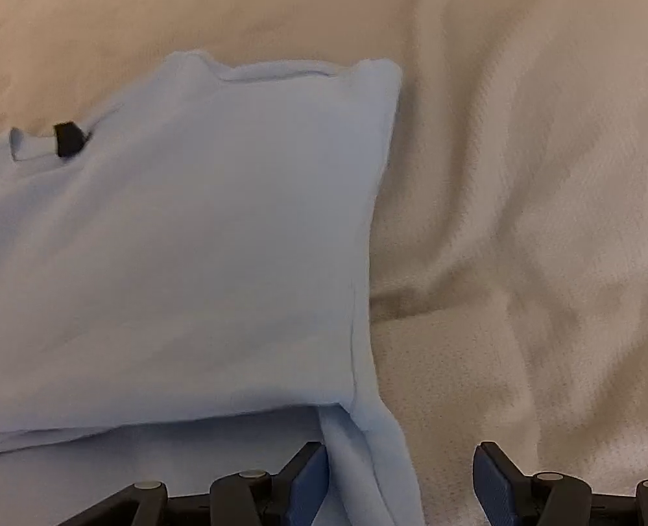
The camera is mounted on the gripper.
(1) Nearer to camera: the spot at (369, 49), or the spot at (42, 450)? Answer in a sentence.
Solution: The nearer to the camera, of the spot at (369, 49) and the spot at (42, 450), is the spot at (42, 450).
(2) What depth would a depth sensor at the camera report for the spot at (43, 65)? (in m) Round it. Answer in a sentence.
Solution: Along the camera's viewing axis, the spot at (43, 65) is 0.41 m out.
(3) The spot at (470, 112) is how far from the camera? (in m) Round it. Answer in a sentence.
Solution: Judging by eye, the spot at (470, 112) is 0.22 m from the camera.
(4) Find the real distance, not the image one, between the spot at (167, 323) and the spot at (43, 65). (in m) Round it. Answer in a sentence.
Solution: In the real scene, the spot at (167, 323) and the spot at (43, 65) are separated by 0.40 m, point to point.
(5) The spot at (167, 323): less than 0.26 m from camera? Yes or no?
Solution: Yes.
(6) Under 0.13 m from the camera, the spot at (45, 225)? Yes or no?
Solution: No.
